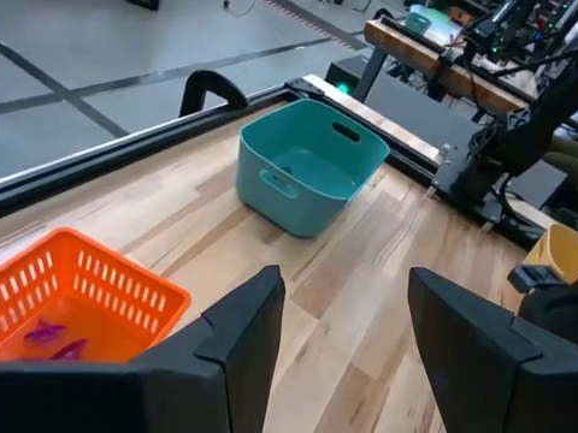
The camera's distance to the point at (348, 136) is greater than its distance to the point at (490, 322) by 499 millimeters.
From where the picture was taken, the point at (358, 130) is about 557 millimeters away.
Of the pair the point at (338, 71) and the point at (441, 318), the one farther out is the point at (338, 71).
From the lens, the point at (448, 63) is about 1520 millimeters away.
The range from the camera to the point at (388, 108) is 1622 millimeters.
A string stretched from the point at (490, 322) to the point at (441, 318) would measure 14 millimeters.
